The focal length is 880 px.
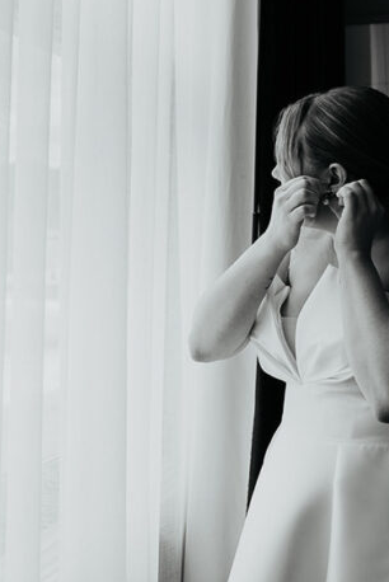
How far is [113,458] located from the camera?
1384 mm

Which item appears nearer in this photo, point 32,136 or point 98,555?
point 32,136

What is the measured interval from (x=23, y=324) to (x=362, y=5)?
2253 mm

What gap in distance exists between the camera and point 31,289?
1.15 metres

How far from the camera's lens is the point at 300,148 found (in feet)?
4.68

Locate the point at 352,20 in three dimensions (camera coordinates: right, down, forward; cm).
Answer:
(54, -92, 297)

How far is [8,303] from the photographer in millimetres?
1157

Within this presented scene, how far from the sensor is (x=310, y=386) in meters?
1.45

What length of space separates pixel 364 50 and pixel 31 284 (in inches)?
83.3

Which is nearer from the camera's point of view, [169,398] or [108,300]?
[108,300]

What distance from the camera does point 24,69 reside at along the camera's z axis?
44.1 inches

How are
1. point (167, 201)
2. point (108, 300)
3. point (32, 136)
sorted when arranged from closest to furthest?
point (32, 136) < point (108, 300) < point (167, 201)

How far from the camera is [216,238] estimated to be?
5.99ft

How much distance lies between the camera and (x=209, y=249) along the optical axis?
1816mm

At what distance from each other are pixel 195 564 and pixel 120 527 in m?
0.50

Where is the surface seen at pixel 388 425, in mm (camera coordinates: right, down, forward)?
(302, 208, 1380)

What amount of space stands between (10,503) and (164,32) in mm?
884

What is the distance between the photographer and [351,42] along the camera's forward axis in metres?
2.96

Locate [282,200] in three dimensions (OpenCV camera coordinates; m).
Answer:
(0.14, -0.15, 1.43)

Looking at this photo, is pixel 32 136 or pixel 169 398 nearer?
pixel 32 136

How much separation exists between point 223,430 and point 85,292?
0.66 meters

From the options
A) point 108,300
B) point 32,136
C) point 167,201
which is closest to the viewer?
point 32,136

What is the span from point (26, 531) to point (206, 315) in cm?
51
